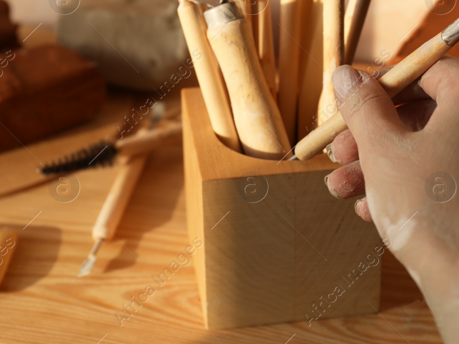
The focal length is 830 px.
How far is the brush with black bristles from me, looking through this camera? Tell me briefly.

It's 54.4 cm away.

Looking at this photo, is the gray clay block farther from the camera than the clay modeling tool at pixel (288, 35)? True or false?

True.

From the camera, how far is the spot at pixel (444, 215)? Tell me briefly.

The camera is 33.5 cm from the spot at pixel (444, 215).

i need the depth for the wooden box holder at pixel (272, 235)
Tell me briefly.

It's 40.1 cm away.

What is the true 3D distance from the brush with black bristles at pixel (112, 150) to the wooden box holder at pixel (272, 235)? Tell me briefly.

My estimate is 18.8 cm.

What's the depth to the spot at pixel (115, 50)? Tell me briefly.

Depth: 63.5 cm.

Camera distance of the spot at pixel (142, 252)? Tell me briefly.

That's 46.9 cm.

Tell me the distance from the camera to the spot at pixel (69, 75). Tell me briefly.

The camera is 58.3 cm from the spot at pixel (69, 75).

